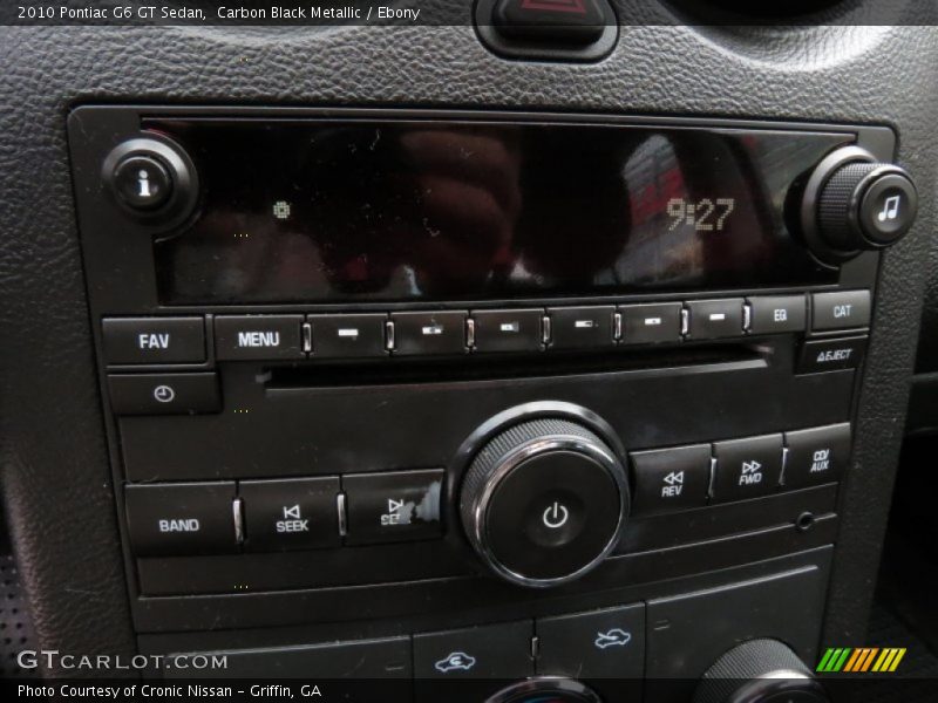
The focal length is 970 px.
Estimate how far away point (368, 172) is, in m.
0.225
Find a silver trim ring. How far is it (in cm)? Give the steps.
Position in the image: (514, 464)
Edges: (484, 560), (603, 445)
Size in pixels = sqrt((603 - 484)**2 + (560 - 445)**2) = 165 px
Physical size ~ 3.9 cm
Depth = focal length * physical size / size in pixels = 970 * 3.9 / 165 = 22.9 cm
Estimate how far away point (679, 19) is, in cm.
23.7
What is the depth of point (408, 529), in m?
0.243
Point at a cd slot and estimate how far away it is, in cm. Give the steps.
Position in the image: (520, 366)
Edges: (266, 376), (769, 352)
Size in pixels = sqrt((769 - 266)**2 + (376 - 352)**2) = 504 px
Physical size ~ 12.6 cm
Depth = focal length * physical size / size in pixels = 970 * 12.6 / 504 = 24.2 cm
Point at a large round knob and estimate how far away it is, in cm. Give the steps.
Position in the image: (544, 502)
Edges: (493, 568), (596, 434)
Size in pixels = sqrt((596 - 493)**2 + (568 - 434)**2) = 169 px
Physical size ~ 4.1 cm
Depth = focal length * physical size / size in pixels = 970 * 4.1 / 169 = 23.5 cm
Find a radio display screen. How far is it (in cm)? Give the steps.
Position in the image: (484, 212)
Edges: (156, 241), (783, 206)
Size in pixels = sqrt((783 - 156)**2 + (241 - 206)**2) = 628 px
Physical size ~ 15.0 cm
Depth = focal length * physical size / size in pixels = 970 * 15.0 / 628 = 23.2 cm
